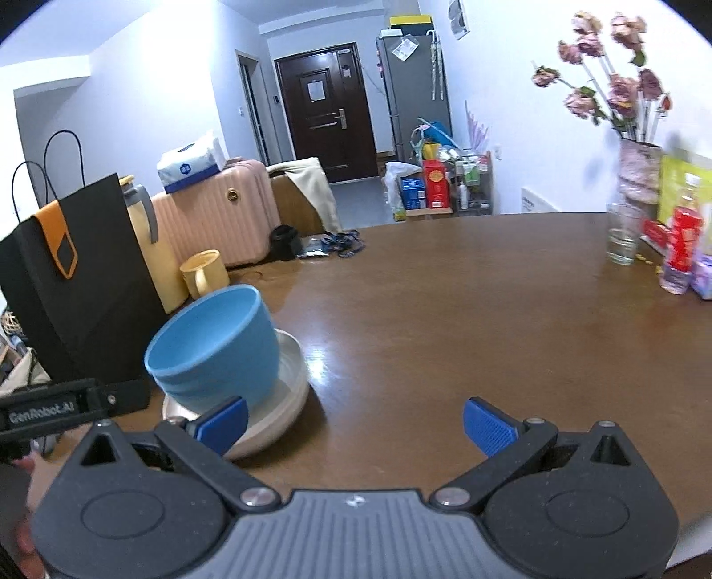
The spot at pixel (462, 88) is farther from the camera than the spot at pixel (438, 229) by 1.3 m.
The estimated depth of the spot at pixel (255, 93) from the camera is 3.4 m.
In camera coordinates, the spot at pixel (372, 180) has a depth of 4.6 m.
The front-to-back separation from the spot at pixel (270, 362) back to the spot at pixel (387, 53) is 2.0 m.
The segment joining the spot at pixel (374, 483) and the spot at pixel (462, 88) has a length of 2.8 m.
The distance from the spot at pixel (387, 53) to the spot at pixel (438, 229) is 2.7 m.
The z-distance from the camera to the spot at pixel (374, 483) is 0.3 m.
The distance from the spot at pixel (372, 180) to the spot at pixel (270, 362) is 4.8 m.
